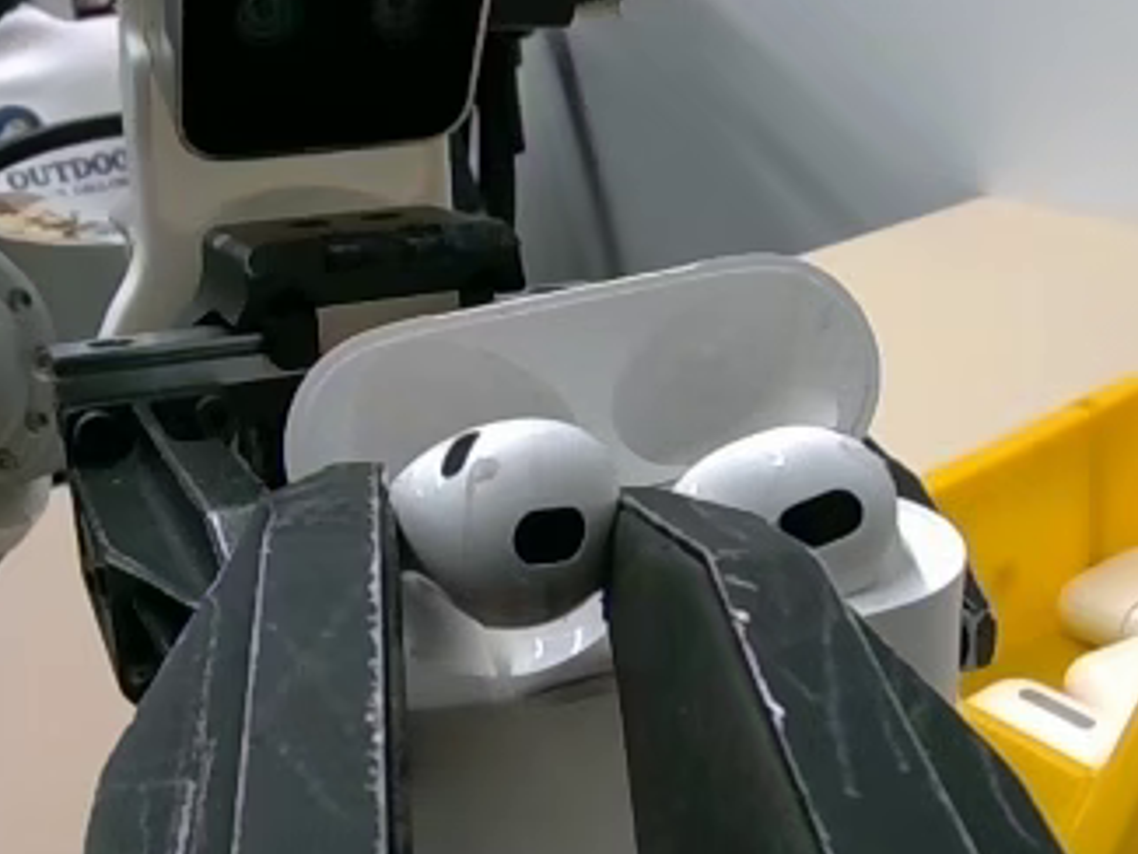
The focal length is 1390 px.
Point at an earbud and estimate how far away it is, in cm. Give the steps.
Position in the image: (498, 523)
Opposite edges: (478, 428), (560, 618)
Span in pixels = √((560 - 478)² + (618 - 428)²) = 207 px
Physical span ≈ 1.5 cm
Depth = focal length · physical span / span in pixels = 1390 · 1.5 / 207 = 10.1 cm
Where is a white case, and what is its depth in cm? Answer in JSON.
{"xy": [523, 817], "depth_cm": 11.5}
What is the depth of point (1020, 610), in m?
0.438
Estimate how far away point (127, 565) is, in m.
0.146
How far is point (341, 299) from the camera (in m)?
0.172
